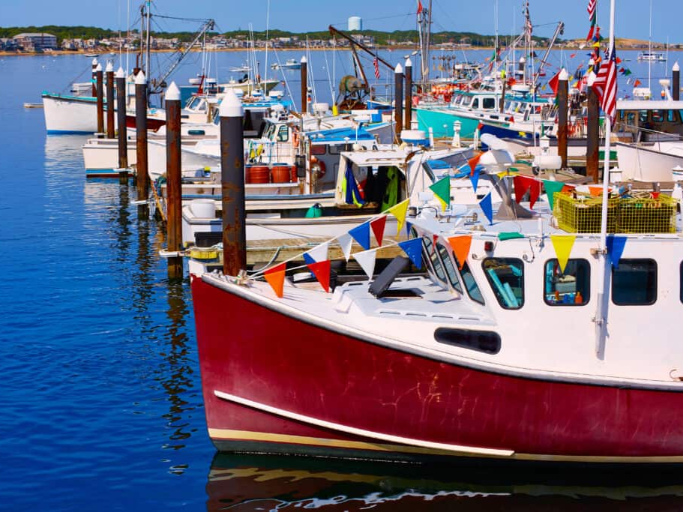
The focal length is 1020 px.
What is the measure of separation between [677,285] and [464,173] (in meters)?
10.1

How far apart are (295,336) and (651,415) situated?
440 centimetres

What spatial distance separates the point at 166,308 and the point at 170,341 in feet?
7.34

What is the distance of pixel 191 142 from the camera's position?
127 ft

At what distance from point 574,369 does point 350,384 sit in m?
2.71

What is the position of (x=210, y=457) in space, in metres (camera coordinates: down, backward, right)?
(2.75, -13.90, -1.79)

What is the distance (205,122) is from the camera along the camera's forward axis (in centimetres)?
4847

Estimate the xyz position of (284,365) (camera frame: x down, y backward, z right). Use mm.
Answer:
(1348, -12537, -702)

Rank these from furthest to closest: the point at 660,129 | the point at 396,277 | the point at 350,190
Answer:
the point at 660,129 → the point at 350,190 → the point at 396,277

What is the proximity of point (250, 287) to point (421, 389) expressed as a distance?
2.44 m

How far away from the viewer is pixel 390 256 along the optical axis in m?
18.8

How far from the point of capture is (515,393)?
1223cm

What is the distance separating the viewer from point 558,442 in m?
12.5

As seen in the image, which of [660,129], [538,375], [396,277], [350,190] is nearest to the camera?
[538,375]

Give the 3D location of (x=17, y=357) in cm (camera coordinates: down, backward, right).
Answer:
(180, -1808, -577)

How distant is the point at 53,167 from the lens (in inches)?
1797

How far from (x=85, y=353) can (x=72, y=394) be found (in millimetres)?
2163

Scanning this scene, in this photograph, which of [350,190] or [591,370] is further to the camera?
[350,190]

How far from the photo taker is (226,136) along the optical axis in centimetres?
1380

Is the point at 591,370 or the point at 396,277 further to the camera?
the point at 396,277

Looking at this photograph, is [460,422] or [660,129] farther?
[660,129]

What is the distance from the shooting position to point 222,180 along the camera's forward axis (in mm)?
13562

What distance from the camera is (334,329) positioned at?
12188mm
